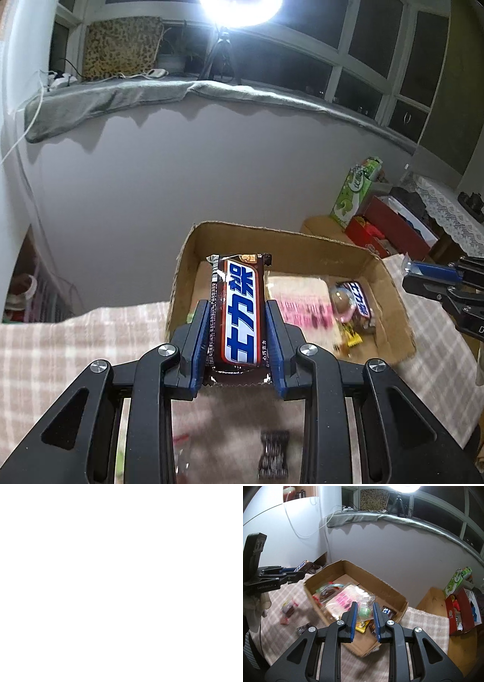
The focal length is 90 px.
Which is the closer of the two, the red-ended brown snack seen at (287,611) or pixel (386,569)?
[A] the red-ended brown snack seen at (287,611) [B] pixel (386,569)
[A]
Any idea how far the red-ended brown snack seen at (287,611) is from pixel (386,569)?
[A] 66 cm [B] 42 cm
[A]
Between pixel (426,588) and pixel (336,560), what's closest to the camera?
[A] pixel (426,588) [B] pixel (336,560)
[A]
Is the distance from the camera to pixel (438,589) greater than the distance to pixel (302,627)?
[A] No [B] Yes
[B]
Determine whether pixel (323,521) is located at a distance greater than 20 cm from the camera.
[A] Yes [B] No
[A]
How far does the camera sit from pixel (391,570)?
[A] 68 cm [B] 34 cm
[A]
